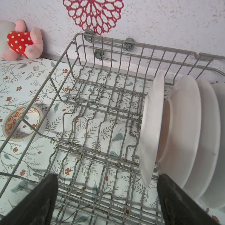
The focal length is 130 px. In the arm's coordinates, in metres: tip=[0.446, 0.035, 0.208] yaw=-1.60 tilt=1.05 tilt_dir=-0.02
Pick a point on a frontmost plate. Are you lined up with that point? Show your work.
Frontmost plate: pixel (151, 128)
Spot straight below the gripper: (107, 191)
Gap right in the picture ≈ 0.052 m
Gap up in the picture ≈ 0.055 m
Picture right, in the arm's axes = (cos(yaw), sin(yaw)) = (cos(-1.60), sin(-1.60)) = (-0.029, -1.000)
Picture up, in the arm's axes = (-sin(yaw), cos(yaw)) = (1.000, -0.029)
Move = gap right · picture right + gap up · picture up = 0.052 · (-0.029, -1.000) + 0.055 · (1.000, -0.029) = (0.053, -0.054) m
Target = tip + move = (0.446, 0.035) + (0.053, -0.054) = (0.499, -0.019) m
Distance to move = √(0.053² + (-0.054)²) = 0.076 m
Lined up (within 0.02 m)? 0.076 ≥ 0.02, so no
